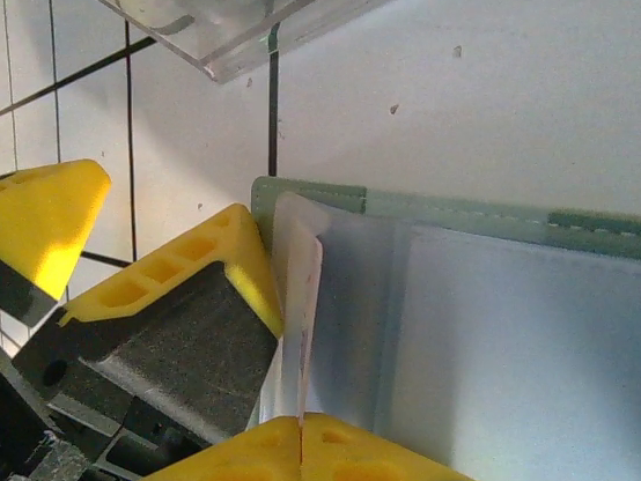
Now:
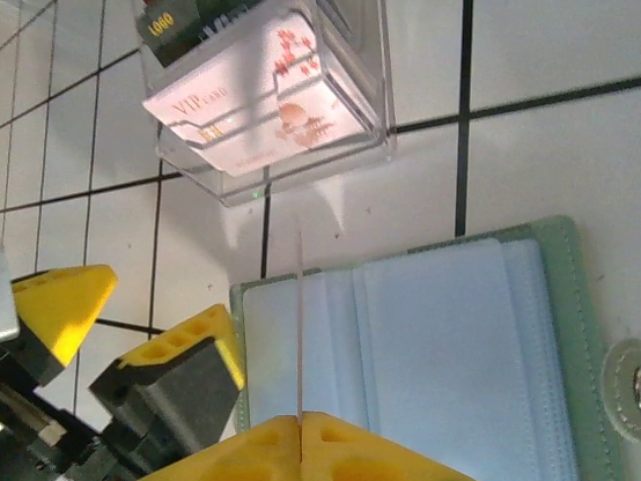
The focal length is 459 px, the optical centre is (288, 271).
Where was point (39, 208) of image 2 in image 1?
[12, 114]
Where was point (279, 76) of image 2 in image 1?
out of view
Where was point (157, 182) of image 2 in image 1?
[126, 57]
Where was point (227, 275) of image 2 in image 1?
[222, 191]
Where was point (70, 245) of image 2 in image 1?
[44, 159]
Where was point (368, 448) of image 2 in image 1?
on the gripper
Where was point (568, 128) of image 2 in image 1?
out of view
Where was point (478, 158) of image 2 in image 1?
out of view
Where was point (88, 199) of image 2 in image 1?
[55, 95]
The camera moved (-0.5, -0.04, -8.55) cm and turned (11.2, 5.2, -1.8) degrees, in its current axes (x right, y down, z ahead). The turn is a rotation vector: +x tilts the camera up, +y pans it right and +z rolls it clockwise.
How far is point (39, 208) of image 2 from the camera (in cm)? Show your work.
Match in image 1: (12, 114)
Lens distortion: small
Corrected for the turn = (12, 114) rotated by (-11.2, -5.2, 1.8) degrees = (-29, 194)
Parallax in x = -29 − 39 = -68 px
Pixels from centre = -29 − 288 = -317 px
Depth = (focal length × move right − pixels from centre × move ahead) / parallax = (459 × (-0.5) − (-317) × (-8.55)) / (-68) = (-229.5 − 2710.35) / (-68) = -2939.85 / (-68) = 43.2 cm
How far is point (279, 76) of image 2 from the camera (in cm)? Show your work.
Match in image 1: out of view, so can't triangulate
Estimated depth ≈ 17.7 cm
